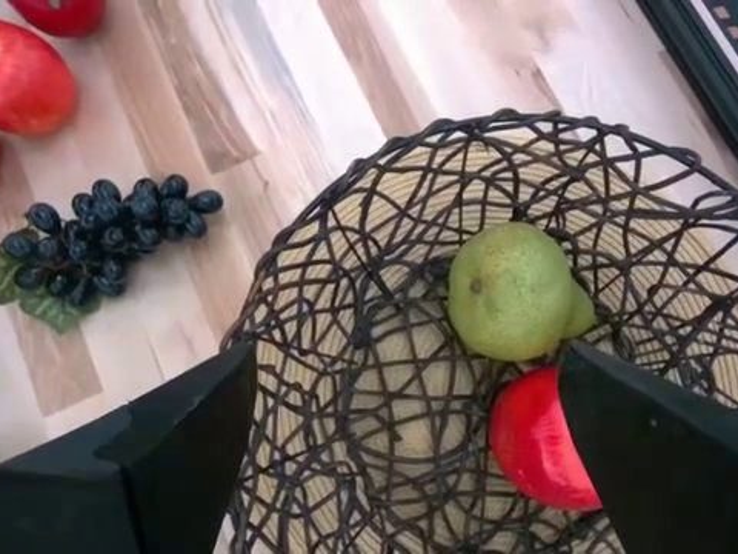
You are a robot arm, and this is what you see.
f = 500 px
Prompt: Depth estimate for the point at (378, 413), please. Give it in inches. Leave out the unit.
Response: 13

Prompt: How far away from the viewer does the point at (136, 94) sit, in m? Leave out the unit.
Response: 0.39

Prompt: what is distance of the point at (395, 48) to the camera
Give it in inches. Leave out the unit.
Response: 15

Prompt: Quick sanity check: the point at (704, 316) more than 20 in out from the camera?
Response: No

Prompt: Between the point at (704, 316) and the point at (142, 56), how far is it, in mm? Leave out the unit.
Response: 444

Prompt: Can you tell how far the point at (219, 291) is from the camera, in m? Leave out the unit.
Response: 0.36

